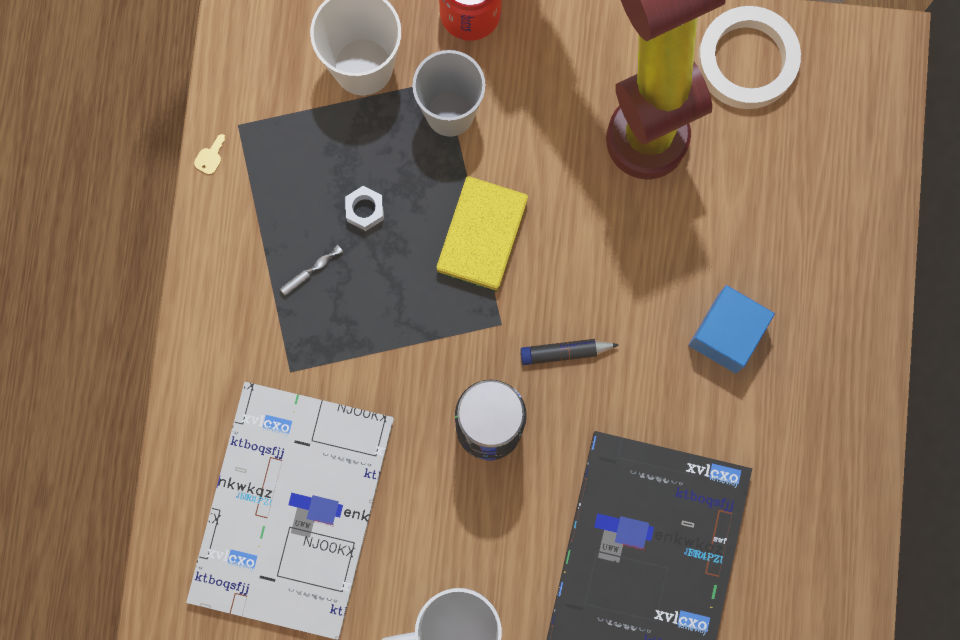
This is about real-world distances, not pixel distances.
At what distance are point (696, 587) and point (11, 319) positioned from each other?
1214 millimetres

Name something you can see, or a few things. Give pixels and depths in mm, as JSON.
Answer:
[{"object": "nut", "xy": [361, 196], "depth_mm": 1715}]

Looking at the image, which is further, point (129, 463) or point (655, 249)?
point (129, 463)

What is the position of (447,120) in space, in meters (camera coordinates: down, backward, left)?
(-0.202, -1.641, 0.033)

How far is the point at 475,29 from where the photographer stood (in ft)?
5.635

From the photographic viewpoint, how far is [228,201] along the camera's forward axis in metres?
1.729

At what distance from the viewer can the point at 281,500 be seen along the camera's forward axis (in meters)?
1.666

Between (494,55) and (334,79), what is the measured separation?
0.573 ft

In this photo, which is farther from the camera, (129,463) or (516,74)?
(129,463)

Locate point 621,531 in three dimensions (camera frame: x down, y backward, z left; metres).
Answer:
(0.216, -1.654, -0.144)

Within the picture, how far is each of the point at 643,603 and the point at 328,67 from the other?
24.75 inches

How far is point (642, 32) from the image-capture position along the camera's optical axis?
1398mm

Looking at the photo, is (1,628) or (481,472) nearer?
(481,472)

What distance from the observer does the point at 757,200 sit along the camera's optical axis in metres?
1.732

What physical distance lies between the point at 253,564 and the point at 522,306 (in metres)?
0.386

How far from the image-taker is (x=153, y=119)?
96.39 inches

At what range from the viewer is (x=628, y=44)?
1758 millimetres

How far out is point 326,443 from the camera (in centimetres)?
167.5
